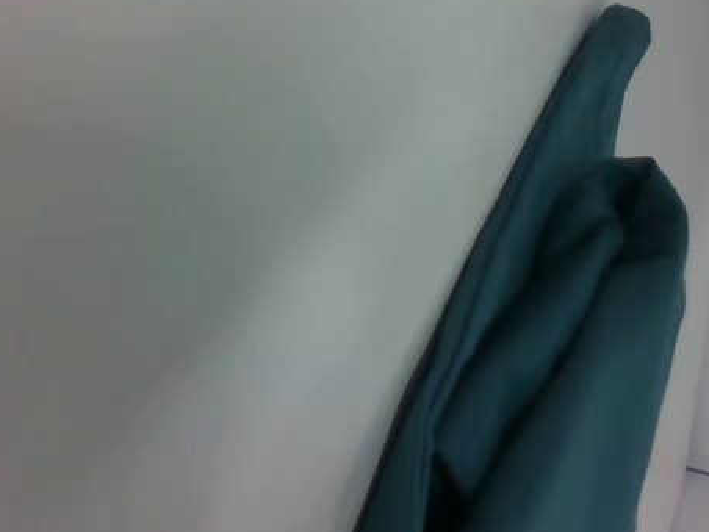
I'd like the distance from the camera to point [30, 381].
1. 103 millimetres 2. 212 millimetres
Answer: 1. 103 millimetres
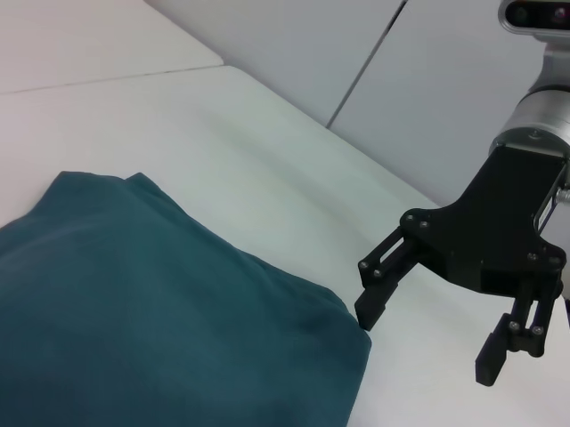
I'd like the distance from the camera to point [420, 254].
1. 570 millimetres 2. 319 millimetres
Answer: 2. 319 millimetres
